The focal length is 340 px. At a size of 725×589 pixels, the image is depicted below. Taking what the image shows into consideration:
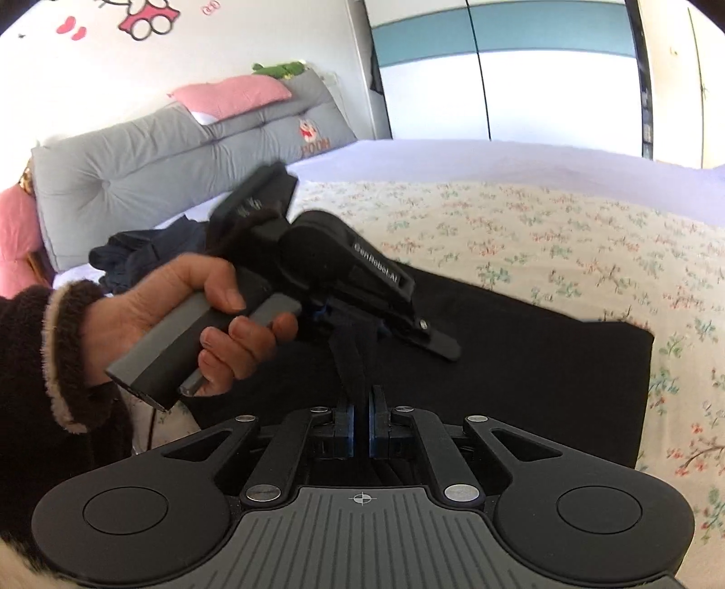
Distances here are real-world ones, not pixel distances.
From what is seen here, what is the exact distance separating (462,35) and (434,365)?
6.342ft

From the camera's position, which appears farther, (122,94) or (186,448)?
(122,94)

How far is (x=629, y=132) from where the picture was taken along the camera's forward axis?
3.450ft

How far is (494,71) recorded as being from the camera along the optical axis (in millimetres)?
1325

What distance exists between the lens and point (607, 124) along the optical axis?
3.613ft

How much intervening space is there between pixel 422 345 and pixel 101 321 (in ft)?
0.671

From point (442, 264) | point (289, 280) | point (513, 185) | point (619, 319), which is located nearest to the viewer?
point (289, 280)

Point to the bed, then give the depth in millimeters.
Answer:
(566, 236), 403 millimeters

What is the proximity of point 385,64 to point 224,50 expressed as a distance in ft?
3.417

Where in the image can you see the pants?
[520,362]

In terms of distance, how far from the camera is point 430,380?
0.668 ft

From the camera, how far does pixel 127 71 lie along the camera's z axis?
82.8 centimetres

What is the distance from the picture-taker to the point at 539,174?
2.250ft

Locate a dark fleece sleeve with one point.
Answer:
[54, 362]

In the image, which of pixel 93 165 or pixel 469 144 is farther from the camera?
pixel 469 144

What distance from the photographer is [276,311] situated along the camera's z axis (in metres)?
0.199

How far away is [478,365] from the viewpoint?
20.8 cm

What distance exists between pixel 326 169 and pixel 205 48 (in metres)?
0.904

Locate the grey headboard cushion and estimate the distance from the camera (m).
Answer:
(150, 158), 0.899 m

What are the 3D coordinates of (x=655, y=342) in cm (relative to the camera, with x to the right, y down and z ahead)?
(24.8, 2.3, 21.1)

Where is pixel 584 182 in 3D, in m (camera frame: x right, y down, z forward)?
(0.497, -0.302, 0.612)
